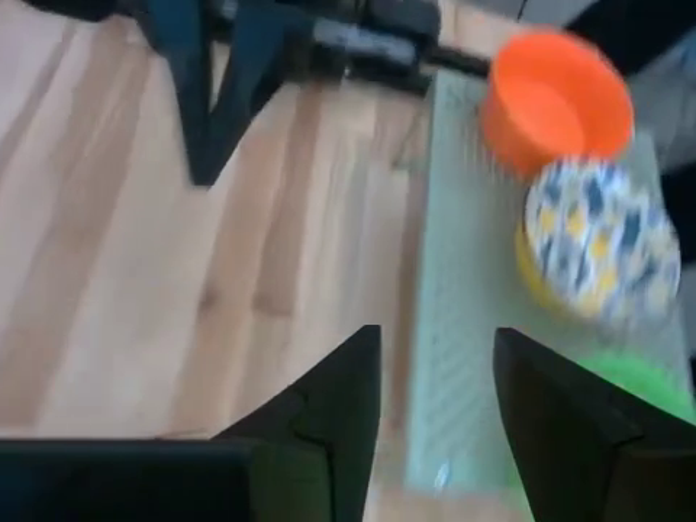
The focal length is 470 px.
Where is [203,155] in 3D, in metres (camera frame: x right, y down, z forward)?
(-0.060, -0.044, 0.206)

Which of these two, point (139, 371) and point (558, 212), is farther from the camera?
point (139, 371)

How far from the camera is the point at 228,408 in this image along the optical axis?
1.279ft

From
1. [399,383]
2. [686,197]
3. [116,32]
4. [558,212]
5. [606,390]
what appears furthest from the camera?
[686,197]

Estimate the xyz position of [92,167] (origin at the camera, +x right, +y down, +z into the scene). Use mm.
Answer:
(-226, -83, 445)

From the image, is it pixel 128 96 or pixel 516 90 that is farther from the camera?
pixel 128 96

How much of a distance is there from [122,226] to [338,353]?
39.4 centimetres

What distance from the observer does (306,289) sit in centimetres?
43.9

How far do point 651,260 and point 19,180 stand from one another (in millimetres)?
501

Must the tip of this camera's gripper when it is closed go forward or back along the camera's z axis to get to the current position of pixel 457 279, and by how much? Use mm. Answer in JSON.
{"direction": "forward", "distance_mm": 211}

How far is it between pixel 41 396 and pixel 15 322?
6.2 cm

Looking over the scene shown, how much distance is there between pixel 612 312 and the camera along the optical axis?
27.1 cm

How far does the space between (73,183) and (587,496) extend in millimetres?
473

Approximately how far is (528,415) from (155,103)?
490 millimetres

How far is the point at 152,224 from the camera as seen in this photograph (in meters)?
0.44

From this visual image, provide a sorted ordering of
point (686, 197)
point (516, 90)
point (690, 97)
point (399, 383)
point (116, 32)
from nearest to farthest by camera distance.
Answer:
point (516, 90) → point (399, 383) → point (116, 32) → point (686, 197) → point (690, 97)

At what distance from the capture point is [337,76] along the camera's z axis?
0.52 meters

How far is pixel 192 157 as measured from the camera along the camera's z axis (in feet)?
0.68

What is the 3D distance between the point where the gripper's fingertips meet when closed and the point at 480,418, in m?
0.20

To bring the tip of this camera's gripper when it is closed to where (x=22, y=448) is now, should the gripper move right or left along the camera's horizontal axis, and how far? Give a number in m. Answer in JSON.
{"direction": "left", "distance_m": 0.047}

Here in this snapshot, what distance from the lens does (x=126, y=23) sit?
509 mm

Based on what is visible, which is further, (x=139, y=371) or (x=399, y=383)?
(x=399, y=383)

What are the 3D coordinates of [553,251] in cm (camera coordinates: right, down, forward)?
(12.6, -0.6, 27.7)

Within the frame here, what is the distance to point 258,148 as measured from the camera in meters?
0.48

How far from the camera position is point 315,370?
0.269 feet

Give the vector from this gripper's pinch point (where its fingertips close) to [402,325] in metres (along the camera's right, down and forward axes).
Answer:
(0.030, 0.041, 0.335)

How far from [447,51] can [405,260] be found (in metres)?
0.28
